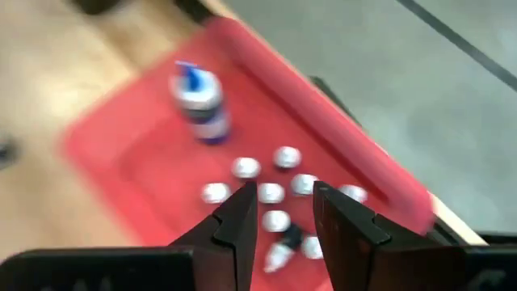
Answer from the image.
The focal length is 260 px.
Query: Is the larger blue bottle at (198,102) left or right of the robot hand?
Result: left
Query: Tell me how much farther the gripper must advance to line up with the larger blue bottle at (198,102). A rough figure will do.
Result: 9cm
